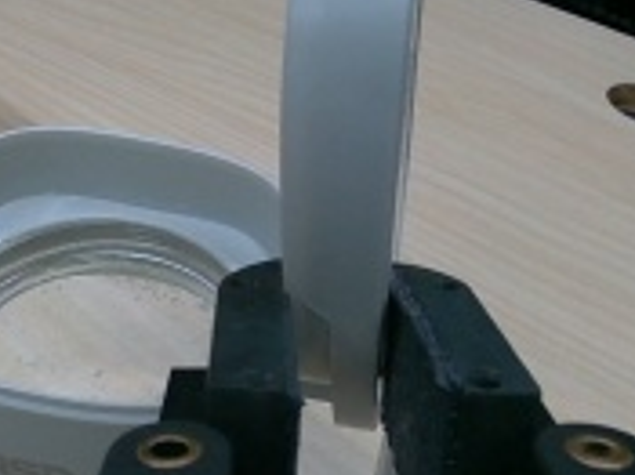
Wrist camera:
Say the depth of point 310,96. 8.2 centimeters
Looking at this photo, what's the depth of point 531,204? 35.9 centimeters
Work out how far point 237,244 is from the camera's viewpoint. 18.7 centimeters
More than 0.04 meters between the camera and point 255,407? yes
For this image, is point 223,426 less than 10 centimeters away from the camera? yes
